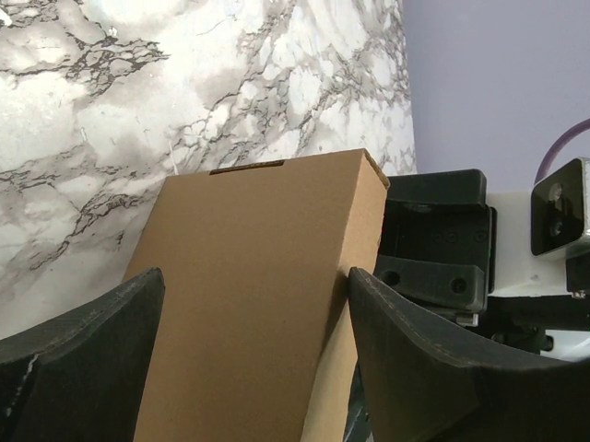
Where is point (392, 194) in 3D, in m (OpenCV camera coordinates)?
(0.054, -0.015, 0.229)

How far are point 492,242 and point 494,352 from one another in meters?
0.16

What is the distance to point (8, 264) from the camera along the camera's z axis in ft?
0.54

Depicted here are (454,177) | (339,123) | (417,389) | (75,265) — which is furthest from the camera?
(339,123)

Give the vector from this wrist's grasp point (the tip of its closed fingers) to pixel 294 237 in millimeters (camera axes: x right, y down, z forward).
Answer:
(15, -14, 16)

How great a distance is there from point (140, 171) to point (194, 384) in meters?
0.12

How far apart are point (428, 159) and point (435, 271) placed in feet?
1.98

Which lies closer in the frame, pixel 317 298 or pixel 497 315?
pixel 317 298

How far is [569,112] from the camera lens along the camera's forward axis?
0.64 metres

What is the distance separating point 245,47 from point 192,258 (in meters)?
0.19

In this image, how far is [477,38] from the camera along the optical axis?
0.66 meters

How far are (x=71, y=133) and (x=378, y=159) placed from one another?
1.454 ft

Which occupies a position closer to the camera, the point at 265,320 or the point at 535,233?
the point at 265,320

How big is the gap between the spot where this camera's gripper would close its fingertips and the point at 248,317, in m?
0.02

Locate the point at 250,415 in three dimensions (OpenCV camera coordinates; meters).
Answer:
(-0.016, 0.067, 0.136)

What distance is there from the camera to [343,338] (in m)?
0.15

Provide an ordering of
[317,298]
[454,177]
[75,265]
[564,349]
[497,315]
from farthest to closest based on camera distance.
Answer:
1. [564,349]
2. [497,315]
3. [454,177]
4. [75,265]
5. [317,298]

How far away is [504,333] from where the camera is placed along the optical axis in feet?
0.92

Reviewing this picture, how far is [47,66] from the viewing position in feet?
0.58

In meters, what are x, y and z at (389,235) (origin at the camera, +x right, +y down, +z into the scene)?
(0.057, 0.009, 0.245)

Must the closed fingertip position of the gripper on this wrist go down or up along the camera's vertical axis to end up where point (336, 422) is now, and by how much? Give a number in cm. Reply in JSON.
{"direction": "down", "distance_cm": 5.3}

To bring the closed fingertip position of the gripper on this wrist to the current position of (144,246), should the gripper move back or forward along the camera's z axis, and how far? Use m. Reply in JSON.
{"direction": "forward", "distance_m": 0.067}

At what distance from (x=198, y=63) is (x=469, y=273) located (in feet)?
0.68

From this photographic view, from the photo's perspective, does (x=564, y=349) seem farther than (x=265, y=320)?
Yes

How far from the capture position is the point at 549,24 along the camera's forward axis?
0.61 m

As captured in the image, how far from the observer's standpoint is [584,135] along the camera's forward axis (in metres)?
0.64

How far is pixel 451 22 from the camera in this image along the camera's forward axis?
665 millimetres
